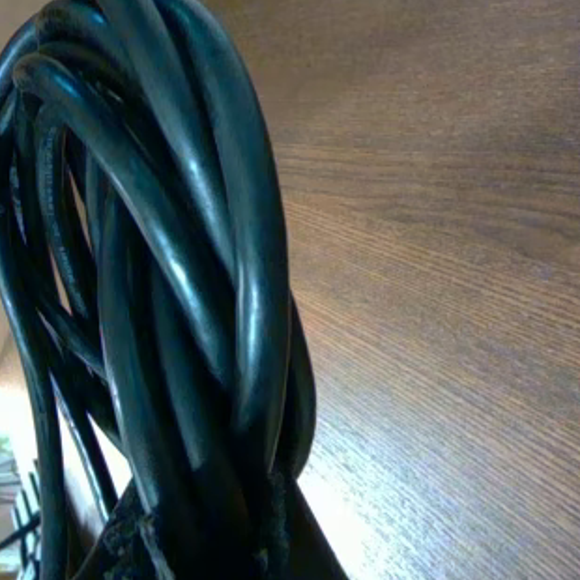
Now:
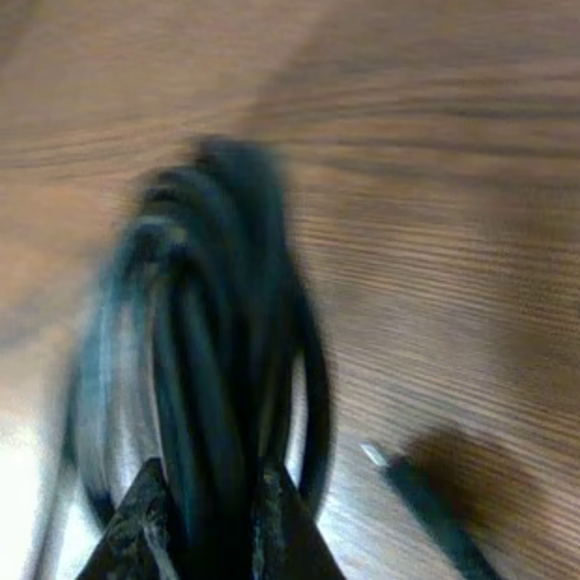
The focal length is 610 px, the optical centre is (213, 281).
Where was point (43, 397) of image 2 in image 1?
hidden
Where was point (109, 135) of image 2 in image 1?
[340, 158]
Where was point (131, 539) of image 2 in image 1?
on the gripper
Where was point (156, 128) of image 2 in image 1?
[396, 163]
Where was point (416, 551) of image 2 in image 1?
out of view
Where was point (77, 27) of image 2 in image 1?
[323, 44]
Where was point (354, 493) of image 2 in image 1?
out of view
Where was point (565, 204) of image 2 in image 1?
out of view
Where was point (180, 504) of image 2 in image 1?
on the gripper
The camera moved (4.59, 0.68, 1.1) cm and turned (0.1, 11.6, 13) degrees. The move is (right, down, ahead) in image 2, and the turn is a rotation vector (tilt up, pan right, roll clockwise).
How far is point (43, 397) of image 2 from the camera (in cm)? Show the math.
Match in image 1: hidden, so can't triangulate
Depth by eye ≈ 39.0 cm
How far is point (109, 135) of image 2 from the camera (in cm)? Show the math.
Match in image 1: (340, 158)
Lens distortion: small
Corrected for the turn = (340, 158) rotated by (-0.1, -11.6, -13) degrees = (186, 150)
Shift in x = 186 − 109 = 77 px
Pixels from centre = 186 − 213 = -27 px
Depth = (focal length × move right − pixels from centre × move ahead) / shift = (610 × 4.59 − (-27) × 1.1) / 77 = (2799.9 − (-29.7)) / 77 = 2829.6 / 77 = 36.7 cm
